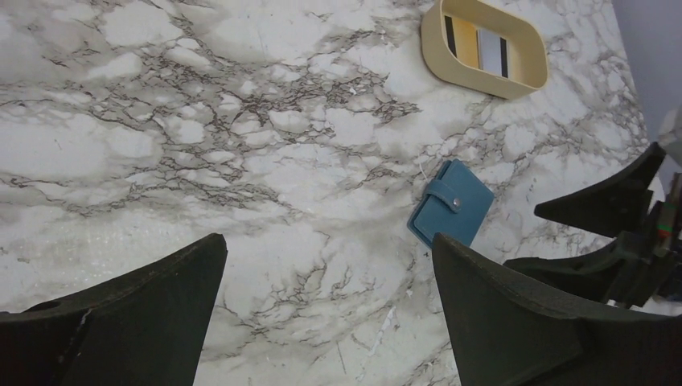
Q: how far is the card holder located at x=452, y=203 in front of gripper along the direction its pointing
[metres] Round it. Return JSON.
A: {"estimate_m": 0.16}
Q: From the jaws, how far left or right is the card holder located at x=452, y=203? [metres] Round it. Return JSON. Use signs: + is right.
A: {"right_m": 0.13}
